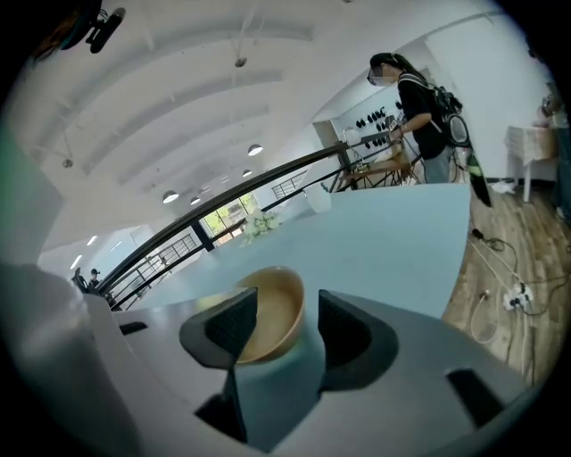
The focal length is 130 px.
1. How far from the camera would you say the surface at x=332, y=224 is (inches)? Reply in plain English.
In this image, the depth of the surface at x=332, y=224 is roughly 12.8 in.
2. What is the distance between the camera and the surface at x=259, y=146 (inches)? Reply in plain English.
The depth of the surface at x=259, y=146 is 152.5 in.
3. Compute the depth of the surface at x=202, y=230 in camera coordinates. Give it in inches. Reply in plain English.
The z-distance from the camera to the surface at x=202, y=230 is 31.6 in.
4. In this picture, how far from the camera is the surface at x=366, y=117 (inches)? Reply in plain English.
The surface at x=366, y=117 has a depth from the camera of 124.8 in.
